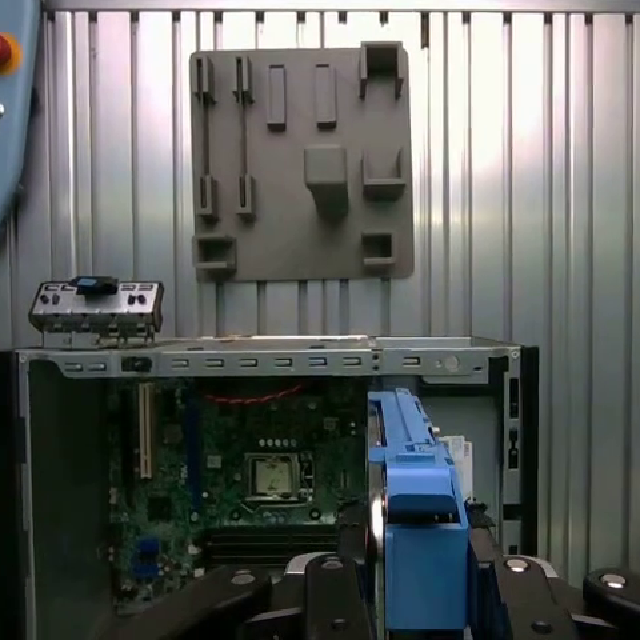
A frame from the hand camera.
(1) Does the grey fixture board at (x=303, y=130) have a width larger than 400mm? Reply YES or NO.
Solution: NO
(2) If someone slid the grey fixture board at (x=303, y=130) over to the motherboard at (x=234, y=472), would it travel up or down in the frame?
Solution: down
